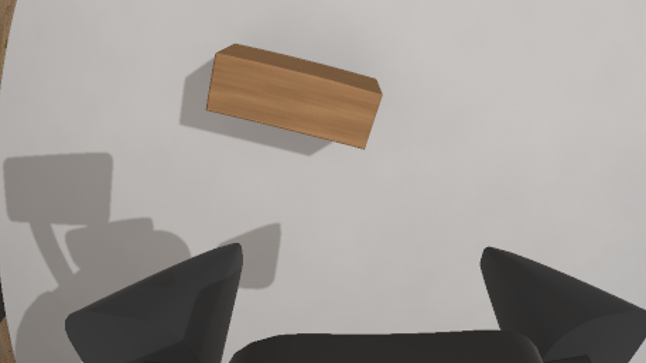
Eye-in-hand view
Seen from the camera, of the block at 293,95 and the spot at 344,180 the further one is the spot at 344,180.
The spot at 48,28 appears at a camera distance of 163 mm.
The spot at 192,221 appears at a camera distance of 212 mm.
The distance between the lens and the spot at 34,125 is 188 mm.
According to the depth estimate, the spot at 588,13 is 148 mm from the camera.
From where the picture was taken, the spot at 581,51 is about 157 mm away.
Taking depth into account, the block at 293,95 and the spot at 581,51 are 143 mm apart.
